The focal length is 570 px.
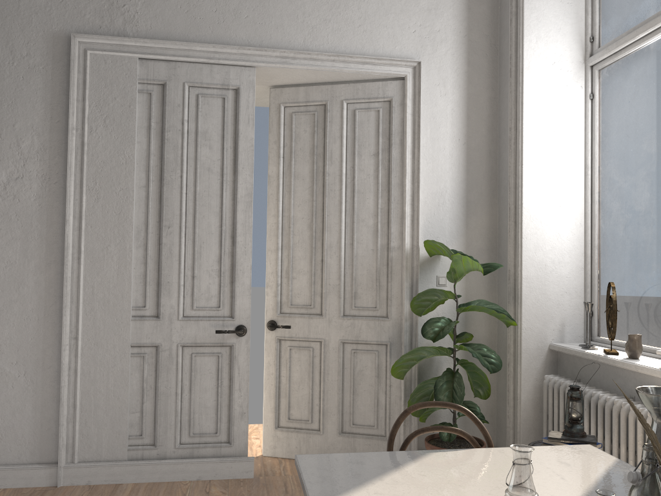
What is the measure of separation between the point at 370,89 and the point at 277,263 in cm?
147

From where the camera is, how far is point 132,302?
3.83m

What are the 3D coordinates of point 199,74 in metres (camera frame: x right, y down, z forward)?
(-0.90, -1.22, 3.93)

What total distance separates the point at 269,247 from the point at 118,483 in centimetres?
190

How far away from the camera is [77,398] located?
146 inches

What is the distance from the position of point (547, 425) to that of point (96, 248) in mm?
3231

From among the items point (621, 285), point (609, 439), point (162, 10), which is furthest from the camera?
point (162, 10)

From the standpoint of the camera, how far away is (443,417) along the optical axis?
4116mm

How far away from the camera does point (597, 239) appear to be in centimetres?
386

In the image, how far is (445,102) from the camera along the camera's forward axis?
13.7 ft

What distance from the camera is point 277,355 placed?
4.32 m

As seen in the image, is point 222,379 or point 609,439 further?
point 222,379

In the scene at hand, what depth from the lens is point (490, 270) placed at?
134 inches

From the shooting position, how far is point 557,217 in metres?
3.90

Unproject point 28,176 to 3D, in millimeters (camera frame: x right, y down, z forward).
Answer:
(-1962, -495, 3714)

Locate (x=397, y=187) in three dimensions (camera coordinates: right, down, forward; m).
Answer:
(0.49, -0.47, 4.14)

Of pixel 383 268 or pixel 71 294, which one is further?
pixel 383 268

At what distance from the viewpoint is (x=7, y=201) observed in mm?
3690

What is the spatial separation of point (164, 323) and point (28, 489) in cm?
131

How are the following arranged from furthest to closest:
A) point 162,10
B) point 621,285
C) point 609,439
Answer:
point 162,10, point 621,285, point 609,439

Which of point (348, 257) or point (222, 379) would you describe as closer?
point (222, 379)

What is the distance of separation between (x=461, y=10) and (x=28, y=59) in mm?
3025

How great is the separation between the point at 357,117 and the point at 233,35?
104 centimetres
